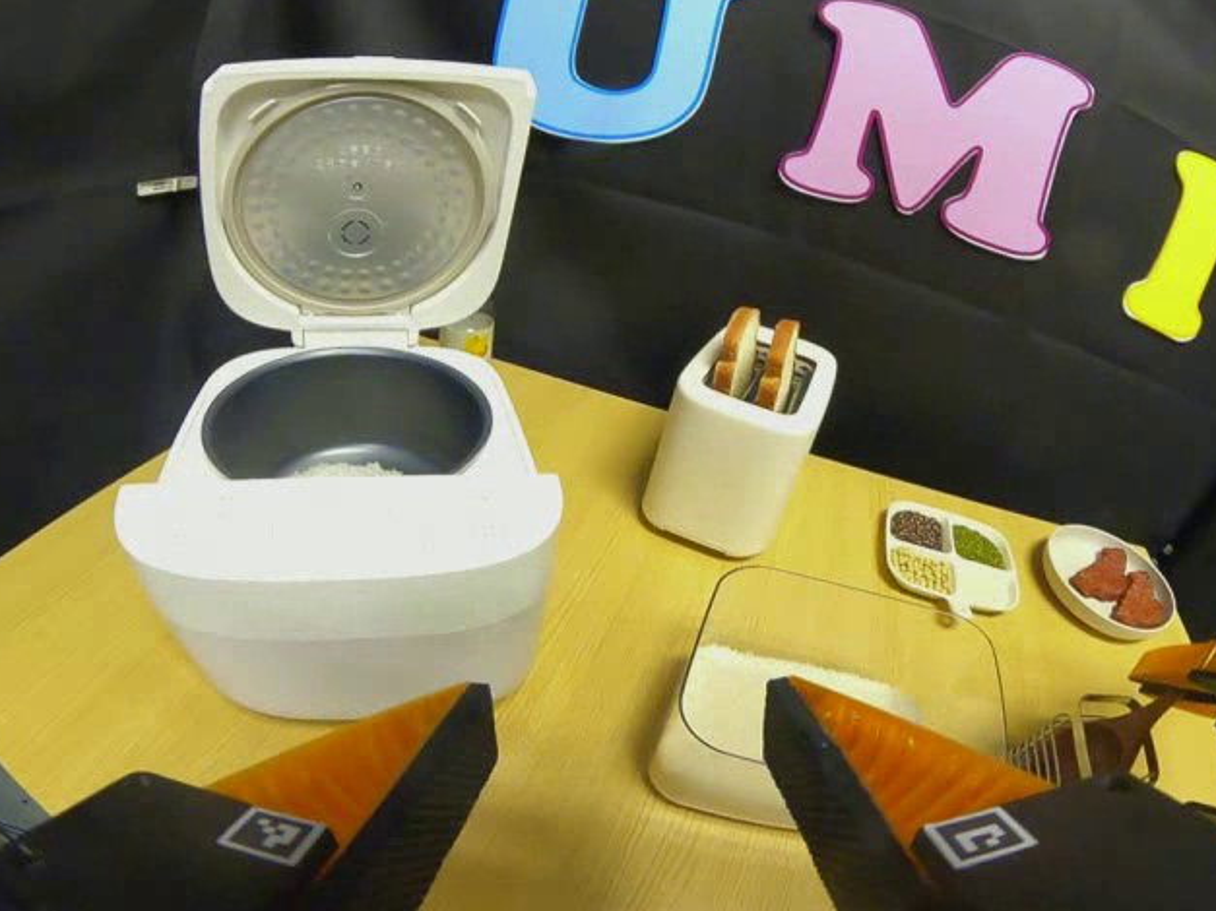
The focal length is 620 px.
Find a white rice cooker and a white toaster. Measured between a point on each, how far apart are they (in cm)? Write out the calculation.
White rice cooker: at (340, 574), depth ~ 23.1 cm
White toaster: at (737, 448), depth ~ 48.4 cm
Gap across the image ~ 21.4 cm
Depth gap = 48.4 - 23.1 = 25.3 cm
Straight-line distance = sqrt(gap across the image**2 + depth gap**2) = sqrt(21.4**2 + 25.3**2) = 33.1 cm
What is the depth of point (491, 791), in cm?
30.6
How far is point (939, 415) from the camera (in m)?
0.741
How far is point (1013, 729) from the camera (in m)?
0.378
